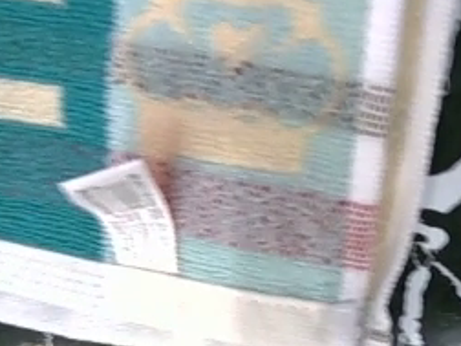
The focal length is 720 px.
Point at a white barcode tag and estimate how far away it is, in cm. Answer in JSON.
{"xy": [123, 198], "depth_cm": 17.0}
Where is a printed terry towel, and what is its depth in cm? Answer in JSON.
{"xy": [86, 85], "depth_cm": 16.5}
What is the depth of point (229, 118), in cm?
16.0
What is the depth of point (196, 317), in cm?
18.2
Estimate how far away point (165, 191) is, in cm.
16.8
